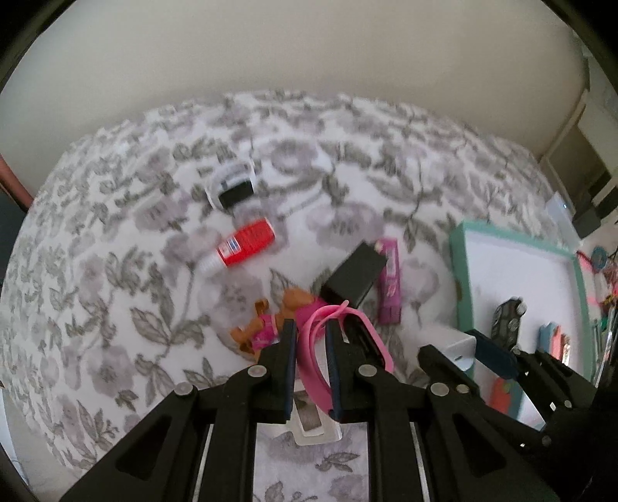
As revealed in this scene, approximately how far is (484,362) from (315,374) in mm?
132

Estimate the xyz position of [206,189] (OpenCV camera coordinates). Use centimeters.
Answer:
(-10.7, -8.0, 22.5)

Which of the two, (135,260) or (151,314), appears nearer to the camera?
(151,314)

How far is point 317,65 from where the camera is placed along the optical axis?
1.041ft

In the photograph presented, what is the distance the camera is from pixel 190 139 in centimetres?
29.5

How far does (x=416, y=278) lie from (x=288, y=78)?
0.41m

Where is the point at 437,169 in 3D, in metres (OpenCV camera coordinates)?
(0.167, -0.124, 0.255)

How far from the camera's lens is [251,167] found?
0.23 metres

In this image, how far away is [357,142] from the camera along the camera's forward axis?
11.15 inches

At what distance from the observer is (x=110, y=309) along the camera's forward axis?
19.2 cm

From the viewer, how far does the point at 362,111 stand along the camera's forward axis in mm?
316

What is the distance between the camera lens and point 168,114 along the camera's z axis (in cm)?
33.5

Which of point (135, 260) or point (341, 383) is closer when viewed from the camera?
point (341, 383)

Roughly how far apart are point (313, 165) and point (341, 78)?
24.9 cm

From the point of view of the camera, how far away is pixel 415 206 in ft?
0.80

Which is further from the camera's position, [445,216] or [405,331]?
[445,216]

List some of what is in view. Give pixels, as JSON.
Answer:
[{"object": "pink rubber wristband", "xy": [320, 363]}]

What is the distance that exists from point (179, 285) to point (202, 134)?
0.24m
